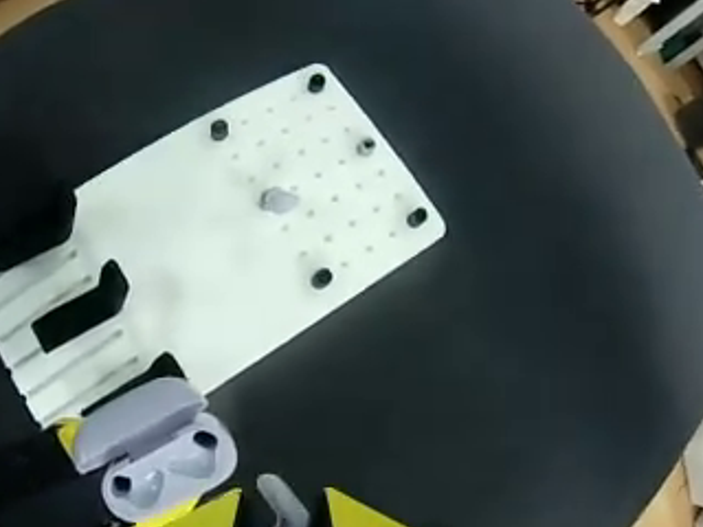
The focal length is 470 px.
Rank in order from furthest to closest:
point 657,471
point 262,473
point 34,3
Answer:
1. point 34,3
2. point 657,471
3. point 262,473

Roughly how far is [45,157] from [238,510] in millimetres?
287

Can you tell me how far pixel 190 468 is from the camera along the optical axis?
13.5cm

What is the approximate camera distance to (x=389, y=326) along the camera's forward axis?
30.0 centimetres

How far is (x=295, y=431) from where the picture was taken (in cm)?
26.9

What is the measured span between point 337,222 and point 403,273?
0.055 meters

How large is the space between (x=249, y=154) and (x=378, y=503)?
0.245m

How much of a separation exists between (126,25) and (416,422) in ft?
1.208

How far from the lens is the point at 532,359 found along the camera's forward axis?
32.6 centimetres

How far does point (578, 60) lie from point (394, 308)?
36.0 centimetres

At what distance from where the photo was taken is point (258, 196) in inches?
11.51

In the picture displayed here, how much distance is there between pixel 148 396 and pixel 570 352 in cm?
31.7

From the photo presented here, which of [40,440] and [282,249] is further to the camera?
[282,249]

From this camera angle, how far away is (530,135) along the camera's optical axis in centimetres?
37.4

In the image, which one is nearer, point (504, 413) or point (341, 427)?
point (341, 427)

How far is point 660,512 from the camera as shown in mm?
1171

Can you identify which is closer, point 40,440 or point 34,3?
point 40,440

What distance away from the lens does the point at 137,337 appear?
25.2 cm

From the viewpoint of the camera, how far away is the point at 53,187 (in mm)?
261

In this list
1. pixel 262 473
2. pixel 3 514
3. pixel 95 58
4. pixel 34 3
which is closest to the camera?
pixel 3 514

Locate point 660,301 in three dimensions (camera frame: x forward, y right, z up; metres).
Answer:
(0.383, 0.304, -0.026)

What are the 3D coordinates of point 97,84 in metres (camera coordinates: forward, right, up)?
(0.286, -0.179, 0.138)

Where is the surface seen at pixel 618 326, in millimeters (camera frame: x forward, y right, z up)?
(358, 236, -46)
